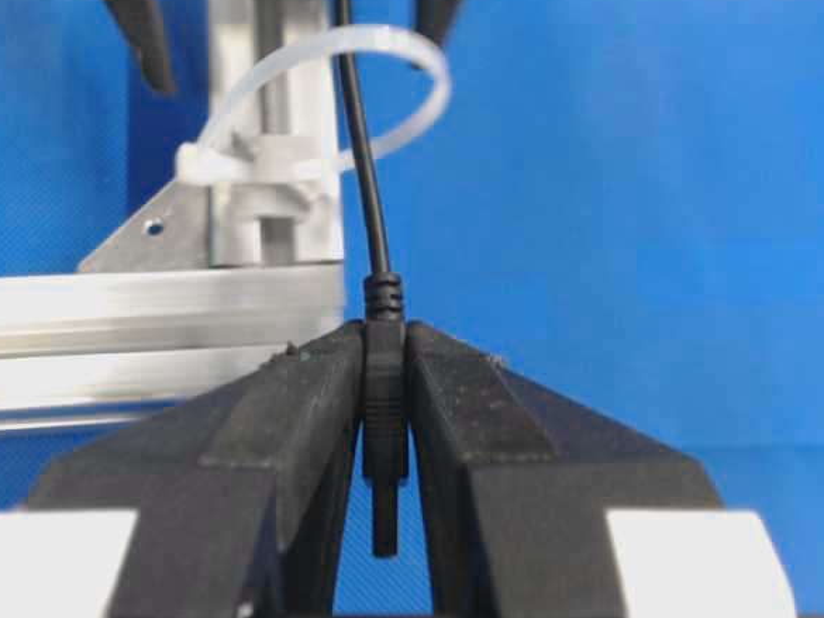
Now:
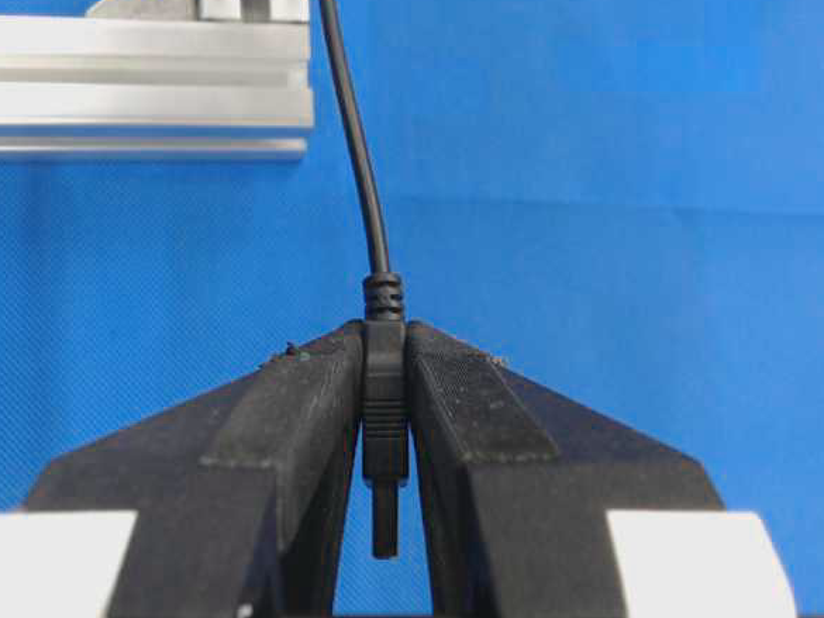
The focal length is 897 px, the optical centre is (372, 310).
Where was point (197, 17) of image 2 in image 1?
[209, 264]
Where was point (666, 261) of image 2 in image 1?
[803, 515]
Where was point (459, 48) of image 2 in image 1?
[524, 266]
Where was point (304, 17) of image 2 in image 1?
[337, 255]
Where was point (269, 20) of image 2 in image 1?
[294, 262]
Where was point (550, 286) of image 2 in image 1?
hidden
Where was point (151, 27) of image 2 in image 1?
[151, 280]
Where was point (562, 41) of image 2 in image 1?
[646, 248]
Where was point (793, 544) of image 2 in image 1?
out of view
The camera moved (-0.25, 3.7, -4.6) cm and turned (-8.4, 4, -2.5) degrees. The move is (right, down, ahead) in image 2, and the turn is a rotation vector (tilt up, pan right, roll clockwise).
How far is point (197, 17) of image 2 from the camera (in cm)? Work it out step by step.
Same point in image 1: (209, 264)
Lens distortion: small
Corrected for the turn = (209, 264) rotated by (8.4, -4, 2.5) degrees = (145, 120)
Parallax in y = 120 - 17 = 103 px
Pixels from centre = 120 - 310 = -190 px
Depth = (focal length · move down - pixels from centre · move ahead) / parallax = (897 · 3.7 - (-190) · (-4.6)) / 103 = (3318.9 - 874) / 103 = 2444.9 / 103 = 23.7 cm
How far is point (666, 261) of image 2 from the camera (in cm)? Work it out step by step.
Same point in image 1: (803, 515)
Lens distortion: small
Corrected for the turn = (803, 515) rotated by (8.4, -4, 2.5) degrees = (713, 392)
Parallax in y = 392 - 261 = 131 px
Pixels from centre = 392 - 310 = 82 px
Depth = (focal length · move down - pixels from centre · move ahead) / parallax = (897 · 3.7 - 82 · (-4.6)) / 131 = (3318.9 - (-377.2)) / 131 = 3696.1 / 131 = 28.2 cm
